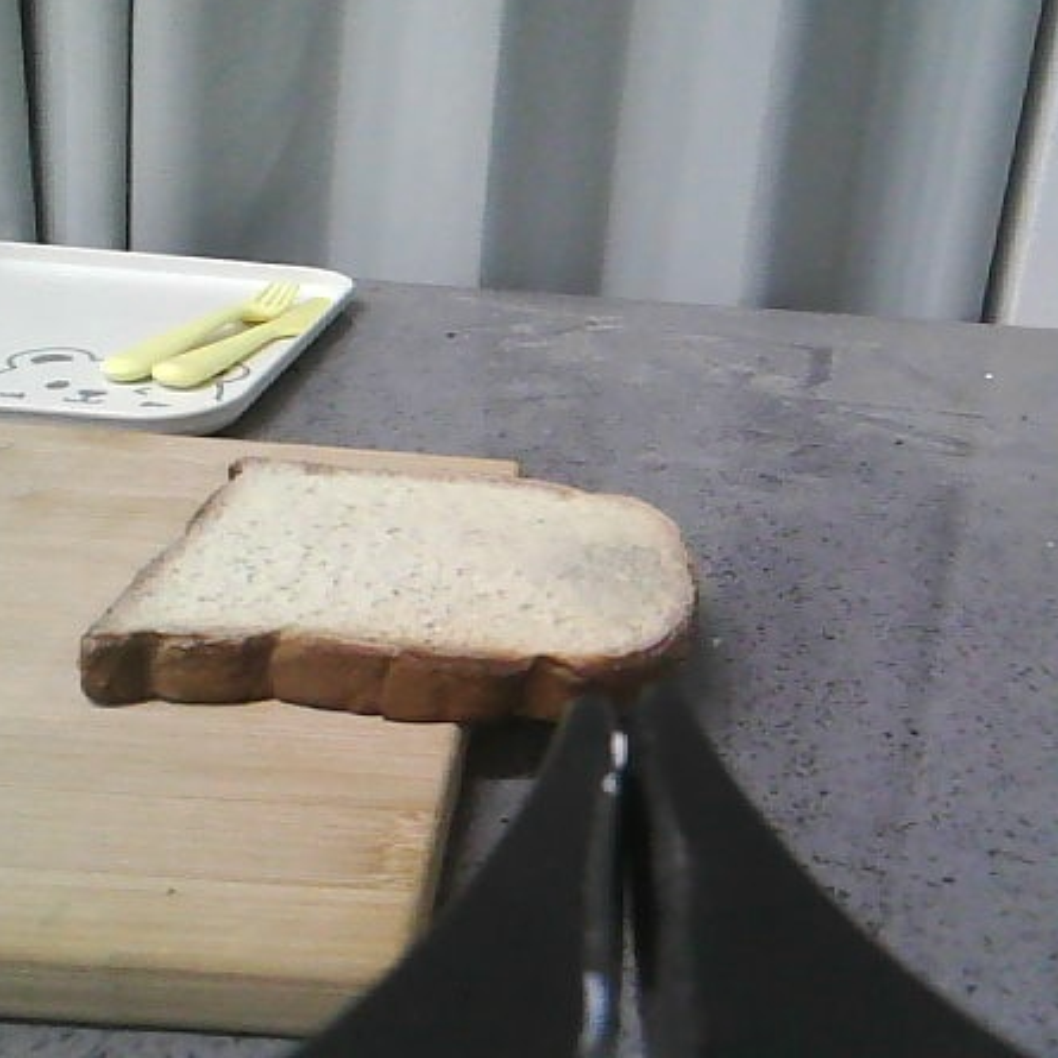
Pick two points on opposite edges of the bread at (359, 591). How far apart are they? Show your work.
Real span ≈ 13.6 cm
Endpoints: (134, 579), (691, 611)
Span in pixels = √((691 - 134)² + (611 - 579)²) = 558 px
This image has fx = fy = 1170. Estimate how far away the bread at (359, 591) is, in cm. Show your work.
Depth = focal length · real span / span in pixels = 1170 · 13.6 / 558 = 28.5 cm
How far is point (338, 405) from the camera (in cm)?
51.5
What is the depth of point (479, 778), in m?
0.278
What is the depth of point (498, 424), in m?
0.509
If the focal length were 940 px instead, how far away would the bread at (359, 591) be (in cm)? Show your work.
Depth = focal length · real span / span in pixels = 940 · 13.6 / 558 = 22.9 cm
